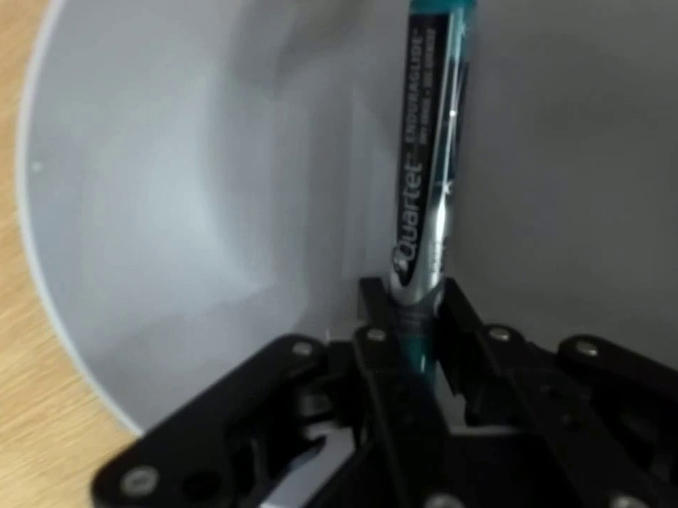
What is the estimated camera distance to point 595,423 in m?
0.092

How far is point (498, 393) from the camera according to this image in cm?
11.4

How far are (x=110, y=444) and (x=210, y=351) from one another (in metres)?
0.100

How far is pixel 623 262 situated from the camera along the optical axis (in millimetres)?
154

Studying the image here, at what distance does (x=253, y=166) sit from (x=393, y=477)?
0.354 feet

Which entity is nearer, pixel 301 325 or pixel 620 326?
pixel 620 326

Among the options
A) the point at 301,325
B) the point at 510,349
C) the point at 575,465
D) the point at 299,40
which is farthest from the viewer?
the point at 301,325

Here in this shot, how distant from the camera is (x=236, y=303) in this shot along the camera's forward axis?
162mm

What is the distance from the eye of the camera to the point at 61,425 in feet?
0.688

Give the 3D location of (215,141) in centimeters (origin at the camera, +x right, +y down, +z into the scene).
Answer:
(-3.6, -3.3, 14.9)

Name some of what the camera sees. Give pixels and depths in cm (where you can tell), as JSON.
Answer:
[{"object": "green Quartet EnduraGlide dry-erase marker", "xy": [424, 155], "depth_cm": 13.6}, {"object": "gray bowl", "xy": [138, 176]}]

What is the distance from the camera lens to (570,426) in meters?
0.090

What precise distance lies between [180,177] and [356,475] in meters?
0.096

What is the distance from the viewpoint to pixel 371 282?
6.38 inches

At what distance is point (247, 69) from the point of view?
145 mm

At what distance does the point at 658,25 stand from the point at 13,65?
17.6 centimetres

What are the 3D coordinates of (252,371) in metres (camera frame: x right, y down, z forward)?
(-0.019, 0.025, 0.110)

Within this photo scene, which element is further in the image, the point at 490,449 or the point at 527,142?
the point at 527,142
